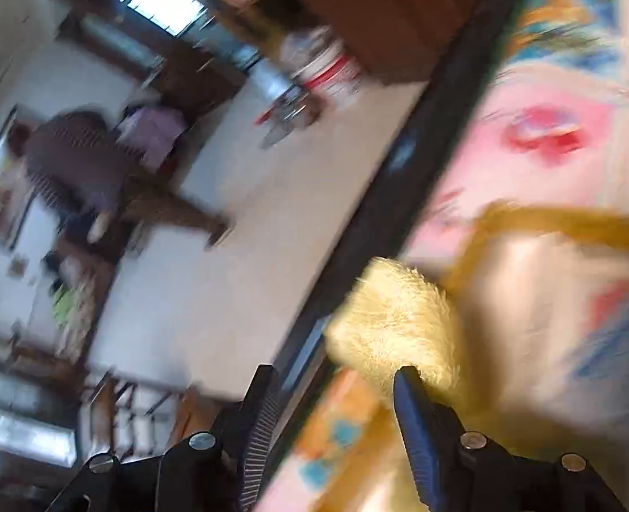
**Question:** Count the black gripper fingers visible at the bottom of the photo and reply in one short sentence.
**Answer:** There are two black gripper fingers visible.

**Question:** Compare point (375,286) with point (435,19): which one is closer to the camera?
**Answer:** Point (375,286).

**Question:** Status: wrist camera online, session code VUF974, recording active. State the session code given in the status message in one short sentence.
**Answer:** The session code is VUF974.

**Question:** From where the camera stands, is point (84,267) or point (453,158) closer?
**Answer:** Point (453,158).

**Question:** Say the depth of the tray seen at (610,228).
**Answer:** 99 mm.

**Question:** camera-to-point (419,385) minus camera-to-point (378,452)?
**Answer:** -36 mm.

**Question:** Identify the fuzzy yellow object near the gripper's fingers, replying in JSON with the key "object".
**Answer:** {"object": "cloth"}

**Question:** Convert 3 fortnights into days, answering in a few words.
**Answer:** 42 days

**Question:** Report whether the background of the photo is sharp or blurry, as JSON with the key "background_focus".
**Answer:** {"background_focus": "blurry"}

